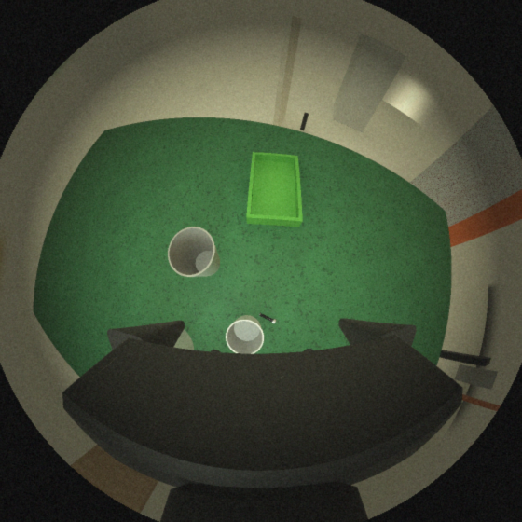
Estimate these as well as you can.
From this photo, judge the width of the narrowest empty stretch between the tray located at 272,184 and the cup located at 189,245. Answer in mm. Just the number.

98

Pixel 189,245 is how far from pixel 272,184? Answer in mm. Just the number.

265

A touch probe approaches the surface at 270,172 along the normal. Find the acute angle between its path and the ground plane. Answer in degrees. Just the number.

90

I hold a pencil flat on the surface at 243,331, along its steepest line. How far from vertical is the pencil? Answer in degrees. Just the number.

90

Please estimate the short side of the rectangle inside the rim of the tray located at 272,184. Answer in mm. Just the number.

112

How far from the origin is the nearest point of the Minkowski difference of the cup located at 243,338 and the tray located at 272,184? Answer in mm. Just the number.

213

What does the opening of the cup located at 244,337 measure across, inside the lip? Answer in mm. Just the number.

63

